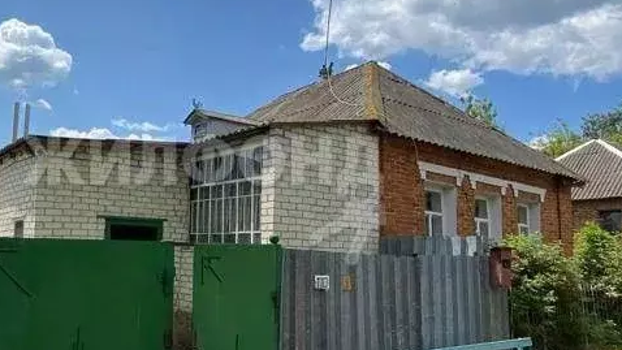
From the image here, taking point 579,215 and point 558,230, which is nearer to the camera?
point 558,230

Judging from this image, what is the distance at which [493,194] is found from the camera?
13632 millimetres

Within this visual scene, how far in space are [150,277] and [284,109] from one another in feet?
28.9

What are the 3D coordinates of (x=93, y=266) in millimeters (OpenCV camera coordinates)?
(-1524, 635, 3805)

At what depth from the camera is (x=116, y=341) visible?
3.90m

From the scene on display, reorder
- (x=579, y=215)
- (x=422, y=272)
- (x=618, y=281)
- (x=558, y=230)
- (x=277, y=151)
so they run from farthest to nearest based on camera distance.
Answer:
(x=579, y=215) → (x=558, y=230) → (x=618, y=281) → (x=277, y=151) → (x=422, y=272)

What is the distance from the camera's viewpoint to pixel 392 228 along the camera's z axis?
10.7 metres

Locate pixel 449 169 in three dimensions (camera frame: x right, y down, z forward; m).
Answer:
(2.62, -0.08, 12.18)

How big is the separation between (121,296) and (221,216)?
19.7ft

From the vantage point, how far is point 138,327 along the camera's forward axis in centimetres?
403

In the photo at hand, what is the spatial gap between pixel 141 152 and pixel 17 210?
249 centimetres

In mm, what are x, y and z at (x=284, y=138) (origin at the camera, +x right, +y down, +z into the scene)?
(-468, -556, 9050)

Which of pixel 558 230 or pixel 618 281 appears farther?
pixel 558 230

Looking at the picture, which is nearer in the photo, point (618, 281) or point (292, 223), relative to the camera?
point (292, 223)

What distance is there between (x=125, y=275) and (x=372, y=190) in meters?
6.71

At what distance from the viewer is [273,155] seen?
8993mm

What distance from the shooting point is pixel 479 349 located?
265 inches

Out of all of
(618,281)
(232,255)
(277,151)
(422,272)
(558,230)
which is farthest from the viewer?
(558,230)

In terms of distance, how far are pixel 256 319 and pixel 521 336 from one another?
570cm

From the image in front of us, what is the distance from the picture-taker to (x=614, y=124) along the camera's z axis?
55.3 meters

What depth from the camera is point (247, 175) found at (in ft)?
31.2

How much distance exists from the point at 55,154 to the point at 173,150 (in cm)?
216

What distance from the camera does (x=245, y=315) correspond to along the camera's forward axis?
4.75 meters
